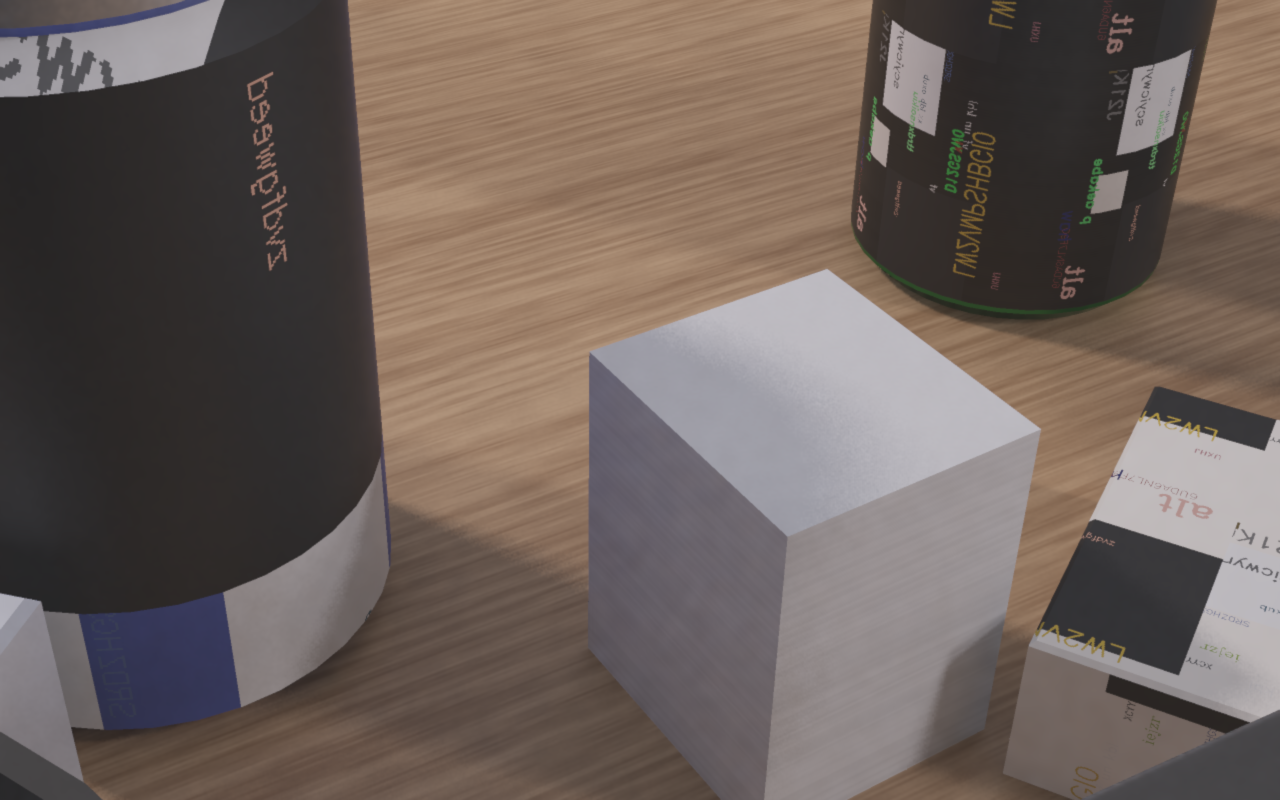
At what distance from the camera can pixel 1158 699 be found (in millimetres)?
250

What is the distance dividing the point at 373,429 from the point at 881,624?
8.3 cm

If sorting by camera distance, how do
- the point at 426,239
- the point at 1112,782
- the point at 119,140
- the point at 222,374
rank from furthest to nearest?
the point at 426,239
the point at 1112,782
the point at 222,374
the point at 119,140

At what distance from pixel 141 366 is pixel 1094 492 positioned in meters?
0.175

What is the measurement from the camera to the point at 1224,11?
496mm

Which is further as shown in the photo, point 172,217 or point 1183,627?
point 1183,627

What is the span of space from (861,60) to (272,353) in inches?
10.26

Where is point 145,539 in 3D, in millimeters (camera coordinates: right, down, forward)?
(-67, 19, 247)

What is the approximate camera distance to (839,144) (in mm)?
430

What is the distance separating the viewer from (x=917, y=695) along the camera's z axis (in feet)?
0.862

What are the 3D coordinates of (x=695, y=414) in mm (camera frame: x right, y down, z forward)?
(8, 2, 246)

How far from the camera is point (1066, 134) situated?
0.341 meters

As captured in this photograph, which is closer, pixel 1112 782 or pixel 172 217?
pixel 172 217

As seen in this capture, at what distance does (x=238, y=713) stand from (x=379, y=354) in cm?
9.7

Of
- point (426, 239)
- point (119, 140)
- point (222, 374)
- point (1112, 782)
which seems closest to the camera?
point (119, 140)

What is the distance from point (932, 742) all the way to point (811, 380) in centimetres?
6.1

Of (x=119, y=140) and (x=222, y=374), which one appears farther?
(x=222, y=374)

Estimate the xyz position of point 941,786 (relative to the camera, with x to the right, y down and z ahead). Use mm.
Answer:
(45, 57, 270)

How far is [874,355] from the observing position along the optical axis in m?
0.258

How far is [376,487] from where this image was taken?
282mm

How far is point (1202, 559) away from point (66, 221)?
0.167 meters

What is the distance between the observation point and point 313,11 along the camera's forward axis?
0.227 meters

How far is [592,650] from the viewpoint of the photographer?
11.44 inches
